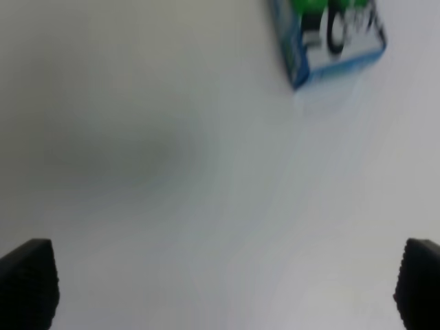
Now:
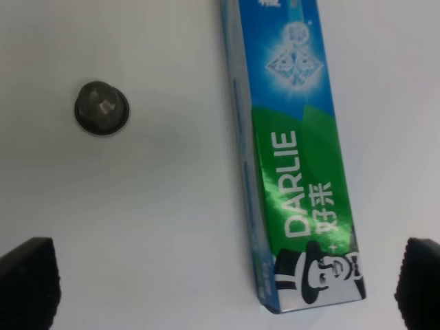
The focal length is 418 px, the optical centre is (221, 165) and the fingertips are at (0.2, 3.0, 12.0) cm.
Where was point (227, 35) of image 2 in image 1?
out of view
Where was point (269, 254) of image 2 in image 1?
[294, 22]
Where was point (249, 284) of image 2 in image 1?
[282, 74]
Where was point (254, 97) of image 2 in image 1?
out of view
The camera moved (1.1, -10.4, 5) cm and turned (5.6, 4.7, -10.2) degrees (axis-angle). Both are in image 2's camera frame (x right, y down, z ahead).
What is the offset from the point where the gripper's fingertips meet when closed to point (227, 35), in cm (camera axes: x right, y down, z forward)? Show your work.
In image 1: out of view, so can't triangulate
Depth ≈ 29.9 cm
Right of the camera = (x - centre x) × depth / focal length = (227 - 221) × 29.9 / 418 = 0.4 cm
Down from the camera = (y - centre y) × depth / focal length = (35 - 165) × 29.9 / 418 = -9.3 cm
From the fingertips = (right, down, depth) - fingertips = (0.4, -9.3, 29.9) - (0.2, 3.0, 12.0) = (0.2, -12.3, 17.9) cm
Would the fingertips close on that exact spot? no
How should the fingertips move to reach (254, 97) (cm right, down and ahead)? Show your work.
In image 1: out of view, so can't triangulate
Depth ≈ 25.9 cm
Right of the camera = (x - centre x) × depth / focal length = (254 - 221) × 25.9 / 418 = 2.0 cm
Down from the camera = (y - centre y) × depth / focal length = (97 - 165) × 25.9 / 418 = -4.2 cm
From the fingertips = (right, down, depth) - fingertips = (2.0, -4.2, 25.9) - (0.2, 3.0, 12.0) = (1.8, -7.2, 13.9) cm
Would the fingertips close on that exact spot? no
